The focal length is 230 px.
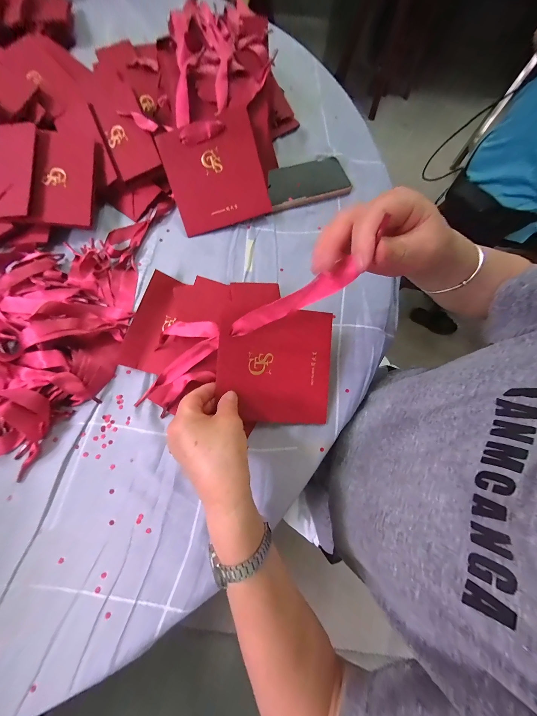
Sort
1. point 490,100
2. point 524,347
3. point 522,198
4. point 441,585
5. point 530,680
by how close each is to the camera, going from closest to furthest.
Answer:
point 530,680, point 441,585, point 524,347, point 522,198, point 490,100

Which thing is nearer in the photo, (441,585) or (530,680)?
(530,680)

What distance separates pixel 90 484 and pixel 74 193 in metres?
0.405

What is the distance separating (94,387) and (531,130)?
1158 millimetres

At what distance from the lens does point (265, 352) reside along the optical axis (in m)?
0.278

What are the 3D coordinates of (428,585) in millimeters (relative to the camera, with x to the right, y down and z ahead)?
(115, 163, 165)

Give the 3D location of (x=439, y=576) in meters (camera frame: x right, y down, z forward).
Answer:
(0.119, 0.153, 0.160)

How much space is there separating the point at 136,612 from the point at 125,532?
75 millimetres

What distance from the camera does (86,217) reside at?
340mm

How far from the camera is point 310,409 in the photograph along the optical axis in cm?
28.9

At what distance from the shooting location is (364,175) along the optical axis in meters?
0.430

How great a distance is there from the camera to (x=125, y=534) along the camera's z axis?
0.851ft

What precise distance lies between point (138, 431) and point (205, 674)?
1.546ft

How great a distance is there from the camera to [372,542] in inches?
8.23

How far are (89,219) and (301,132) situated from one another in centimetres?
40.8

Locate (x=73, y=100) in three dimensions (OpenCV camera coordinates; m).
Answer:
(-0.311, -0.410, 0.367)

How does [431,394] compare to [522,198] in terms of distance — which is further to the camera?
[522,198]

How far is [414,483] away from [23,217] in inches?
22.98

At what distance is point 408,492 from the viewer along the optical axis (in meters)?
0.208

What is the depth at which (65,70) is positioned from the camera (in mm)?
391

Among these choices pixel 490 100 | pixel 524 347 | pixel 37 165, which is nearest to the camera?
pixel 524 347

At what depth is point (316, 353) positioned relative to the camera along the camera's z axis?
0.289 meters
